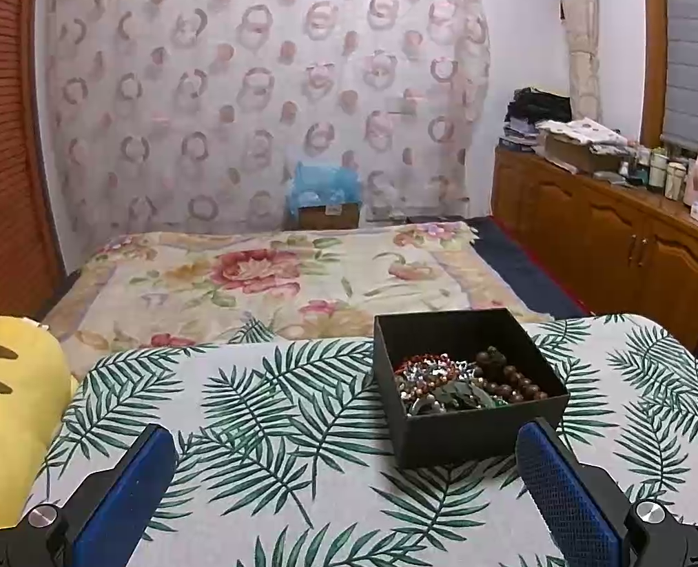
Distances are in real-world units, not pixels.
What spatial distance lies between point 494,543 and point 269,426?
19.4 cm

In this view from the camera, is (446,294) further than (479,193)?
No

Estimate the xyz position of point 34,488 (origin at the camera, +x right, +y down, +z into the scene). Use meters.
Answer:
(-0.249, 0.157, 0.237)

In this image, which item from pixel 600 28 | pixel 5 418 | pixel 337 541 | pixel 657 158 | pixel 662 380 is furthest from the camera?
pixel 600 28

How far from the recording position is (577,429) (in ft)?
1.01

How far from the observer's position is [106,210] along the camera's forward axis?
196.3 centimetres

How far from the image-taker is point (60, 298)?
3.309ft

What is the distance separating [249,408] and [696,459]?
40.5 cm

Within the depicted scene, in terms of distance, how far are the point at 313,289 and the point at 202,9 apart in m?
1.57

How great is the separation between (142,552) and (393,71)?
220.0cm

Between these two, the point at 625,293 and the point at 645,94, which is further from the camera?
the point at 645,94

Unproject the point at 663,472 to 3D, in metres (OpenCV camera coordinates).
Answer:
(0.262, 0.152, 0.254)

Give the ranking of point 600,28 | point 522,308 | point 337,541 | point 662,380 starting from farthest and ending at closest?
point 600,28 > point 522,308 > point 662,380 > point 337,541

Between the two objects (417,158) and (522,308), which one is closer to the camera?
(522,308)

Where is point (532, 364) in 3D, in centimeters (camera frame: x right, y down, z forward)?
(15.3, 6.6, 32.5)

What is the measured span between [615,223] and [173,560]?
5.695 feet

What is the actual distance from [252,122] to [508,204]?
4.656ft

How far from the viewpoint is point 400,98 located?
6.690ft

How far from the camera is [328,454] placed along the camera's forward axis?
0.30 m

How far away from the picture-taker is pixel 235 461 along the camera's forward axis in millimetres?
289

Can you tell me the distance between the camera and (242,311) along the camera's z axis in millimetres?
1025

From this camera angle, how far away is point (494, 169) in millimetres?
2308

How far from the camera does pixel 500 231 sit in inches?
59.77
